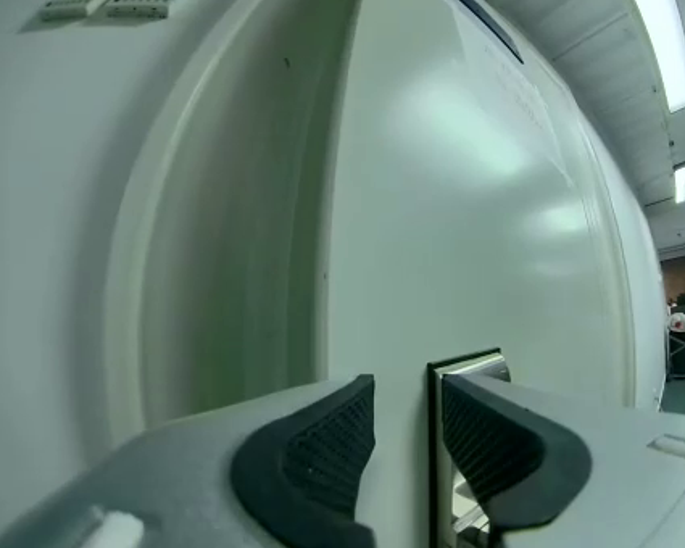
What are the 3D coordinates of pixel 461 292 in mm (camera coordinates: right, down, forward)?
(71, 12, 134)

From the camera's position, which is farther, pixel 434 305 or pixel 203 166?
pixel 203 166

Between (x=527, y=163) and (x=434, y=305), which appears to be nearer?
(x=434, y=305)

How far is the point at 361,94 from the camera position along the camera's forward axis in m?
0.122

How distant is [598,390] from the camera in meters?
0.270

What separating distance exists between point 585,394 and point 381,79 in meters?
0.481

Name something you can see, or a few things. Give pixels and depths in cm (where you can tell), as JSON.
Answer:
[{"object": "metal lock plate", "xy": [444, 503]}, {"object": "door", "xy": [482, 205], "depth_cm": 15.6}]

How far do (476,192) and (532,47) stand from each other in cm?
98.1

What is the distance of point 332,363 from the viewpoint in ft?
0.321

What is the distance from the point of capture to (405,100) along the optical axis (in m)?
0.137

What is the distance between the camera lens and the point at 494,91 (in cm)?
21.0

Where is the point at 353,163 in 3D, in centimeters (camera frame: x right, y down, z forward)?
(0.4, -5.5, 11.4)

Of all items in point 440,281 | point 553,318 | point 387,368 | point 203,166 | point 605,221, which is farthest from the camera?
point 605,221

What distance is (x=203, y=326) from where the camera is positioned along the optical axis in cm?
14.0

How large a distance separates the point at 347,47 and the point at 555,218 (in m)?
0.303

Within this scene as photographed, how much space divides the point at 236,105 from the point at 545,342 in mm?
332

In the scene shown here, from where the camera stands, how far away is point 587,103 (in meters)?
0.897

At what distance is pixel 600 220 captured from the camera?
1.343 ft
